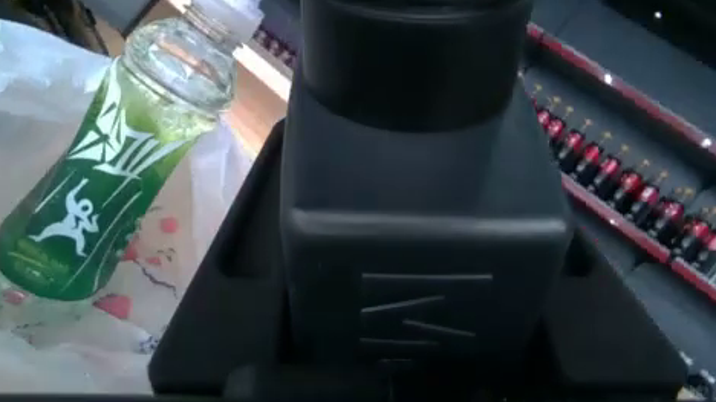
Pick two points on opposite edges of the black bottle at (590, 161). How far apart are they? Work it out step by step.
Physical span ≈ 14.3 cm
Endpoints: (578, 181), (599, 147)
Span in the image = √((599 − 578)² + (181 − 147)²) = 40 px
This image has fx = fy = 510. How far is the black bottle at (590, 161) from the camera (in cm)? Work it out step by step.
Distance = focal length × physical span / span in the image = 510 × 14.3 / 40 = 182.3 cm
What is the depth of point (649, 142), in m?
1.831
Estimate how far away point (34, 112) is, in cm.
29.4
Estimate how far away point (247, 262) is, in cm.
8.4
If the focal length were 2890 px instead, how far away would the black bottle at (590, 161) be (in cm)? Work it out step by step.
Distance = focal length × physical span / span in the image = 2890 × 14.3 / 40 = 1033.2 cm
